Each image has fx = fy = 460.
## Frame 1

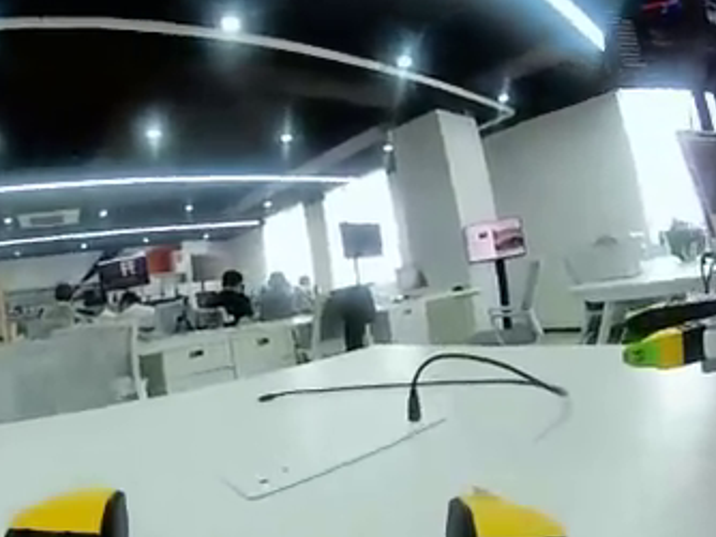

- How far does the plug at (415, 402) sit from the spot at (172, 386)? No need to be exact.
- 2.0 meters
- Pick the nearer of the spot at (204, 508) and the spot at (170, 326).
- The spot at (204, 508)
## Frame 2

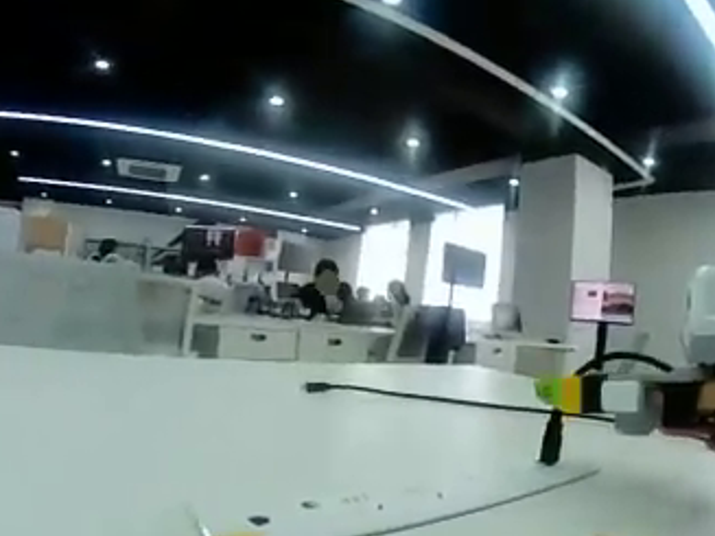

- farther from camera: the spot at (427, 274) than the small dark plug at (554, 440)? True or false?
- True
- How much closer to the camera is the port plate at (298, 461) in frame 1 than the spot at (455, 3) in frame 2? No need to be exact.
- 2.1 meters
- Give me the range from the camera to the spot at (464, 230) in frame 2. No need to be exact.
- 6.6 meters
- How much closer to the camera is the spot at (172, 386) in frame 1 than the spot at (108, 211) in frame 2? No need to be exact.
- 3.9 meters
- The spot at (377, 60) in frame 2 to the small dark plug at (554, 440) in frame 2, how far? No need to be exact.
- 3.6 meters
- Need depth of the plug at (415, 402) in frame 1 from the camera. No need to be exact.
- 0.6 meters
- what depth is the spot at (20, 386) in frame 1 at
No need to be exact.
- 0.8 meters
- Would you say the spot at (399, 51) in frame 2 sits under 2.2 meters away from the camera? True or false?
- False
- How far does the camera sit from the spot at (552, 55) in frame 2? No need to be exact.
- 2.9 meters
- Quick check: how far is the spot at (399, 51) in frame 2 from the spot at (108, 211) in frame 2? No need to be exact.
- 4.9 meters
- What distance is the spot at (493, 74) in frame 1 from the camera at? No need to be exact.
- 4.1 meters
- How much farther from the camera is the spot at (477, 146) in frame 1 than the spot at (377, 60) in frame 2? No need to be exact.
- 1.3 meters
